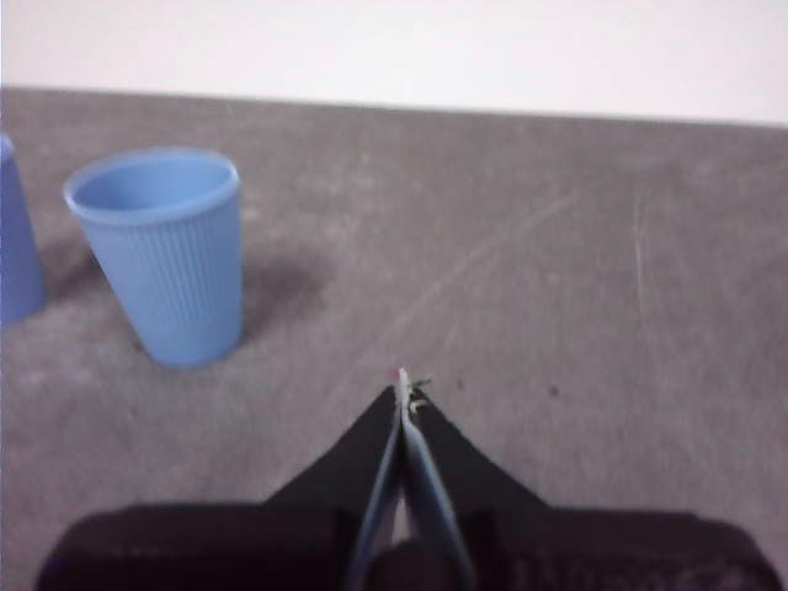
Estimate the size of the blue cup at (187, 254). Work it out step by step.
True span ≈ 12.3 cm
Opposite edges: (133, 151), (234, 344)
Span in the image = √((234 − 133)² + (344 − 151)²) = 218 px
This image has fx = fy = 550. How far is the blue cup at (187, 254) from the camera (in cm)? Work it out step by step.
Distance from the camera = focal length × true span ÷ span in the image = 550 × 12.3 ÷ 218 = 31.0 cm
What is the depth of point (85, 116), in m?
0.67
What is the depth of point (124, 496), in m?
0.25
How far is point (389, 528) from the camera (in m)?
0.12
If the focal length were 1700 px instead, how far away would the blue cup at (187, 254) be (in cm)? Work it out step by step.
Distance from the camera = focal length × true span ÷ span in the image = 1700 × 12.3 ÷ 218 = 95.9 cm
